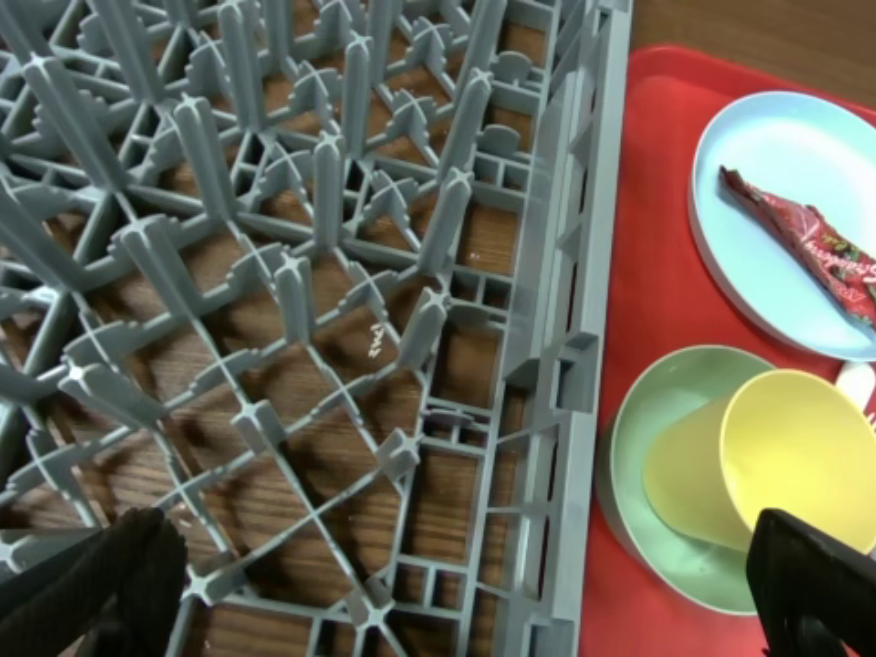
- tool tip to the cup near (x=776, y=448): 229 mm.
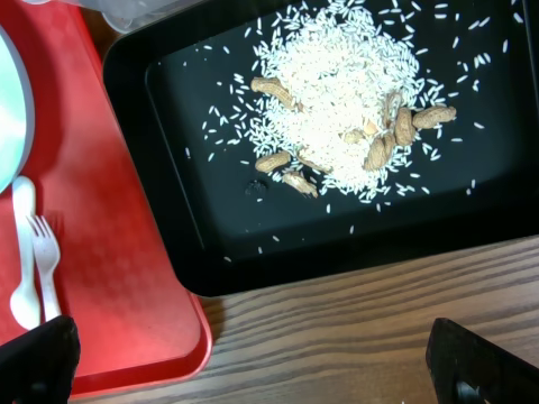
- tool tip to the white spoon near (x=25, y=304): 333 mm.
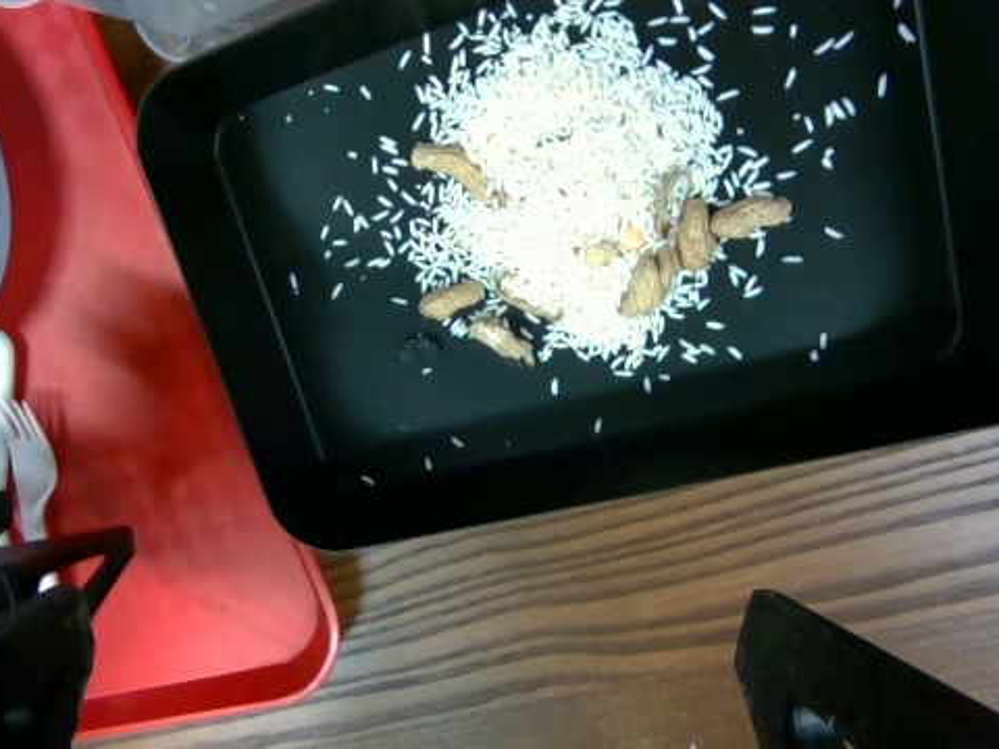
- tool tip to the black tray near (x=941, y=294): 236 mm.
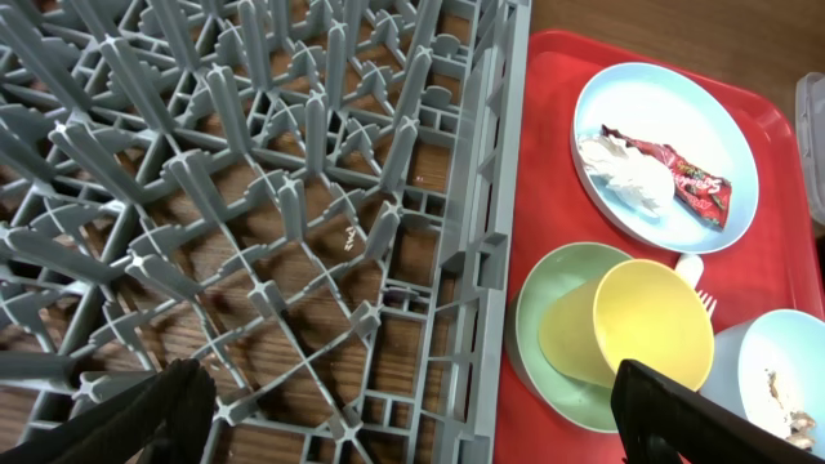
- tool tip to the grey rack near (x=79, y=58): 328 mm.
